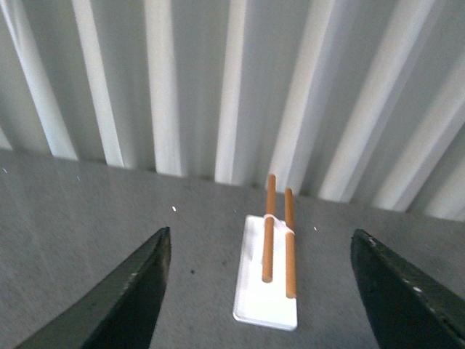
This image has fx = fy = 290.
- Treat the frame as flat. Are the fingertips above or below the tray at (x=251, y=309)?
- above
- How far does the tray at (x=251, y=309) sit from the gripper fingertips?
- about 386 mm
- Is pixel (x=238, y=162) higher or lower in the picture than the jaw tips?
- higher
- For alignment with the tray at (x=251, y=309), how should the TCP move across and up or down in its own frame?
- 20 mm right, 326 mm down
